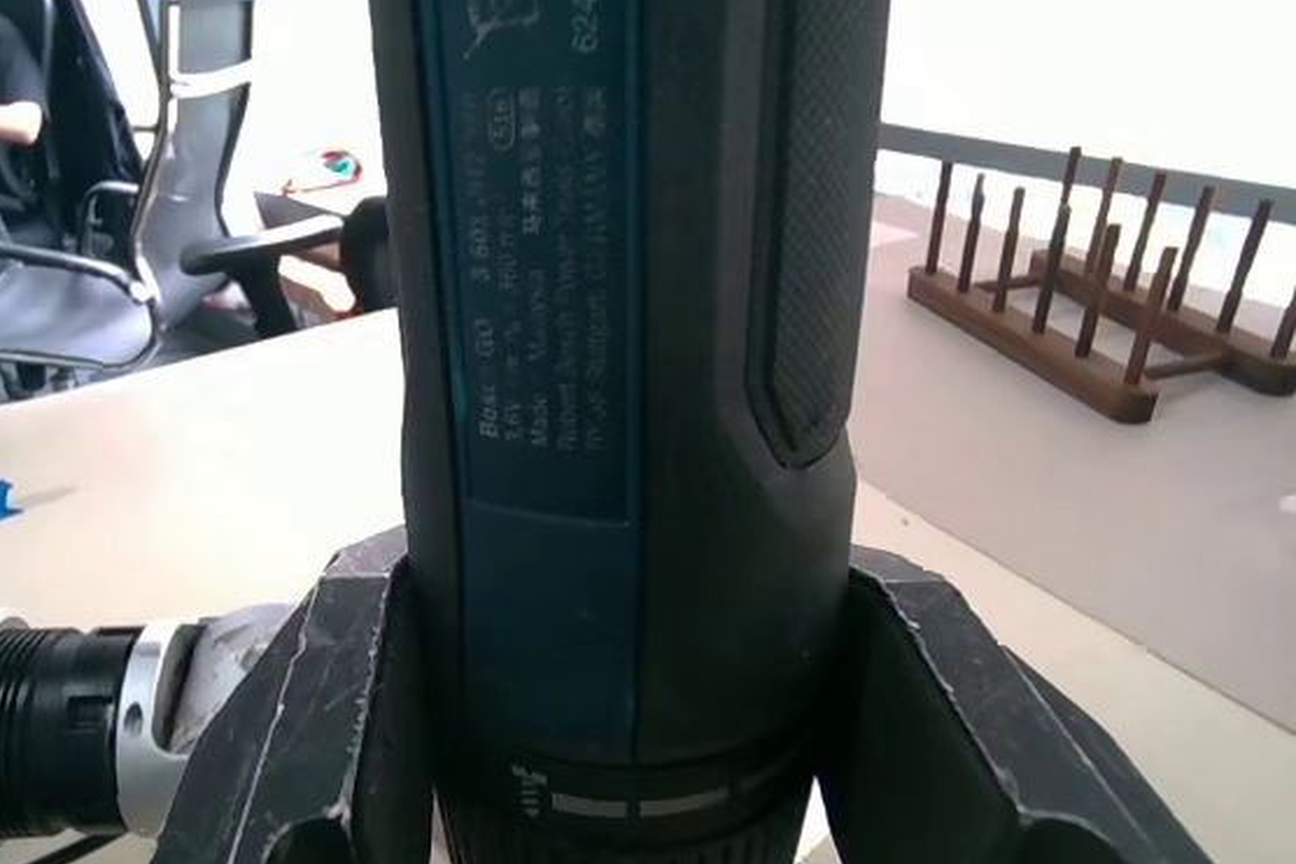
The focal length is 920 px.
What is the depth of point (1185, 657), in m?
0.349
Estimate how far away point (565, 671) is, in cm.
7.1
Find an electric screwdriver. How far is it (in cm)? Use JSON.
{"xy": [630, 87], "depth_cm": 5.6}
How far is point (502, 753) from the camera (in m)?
0.077
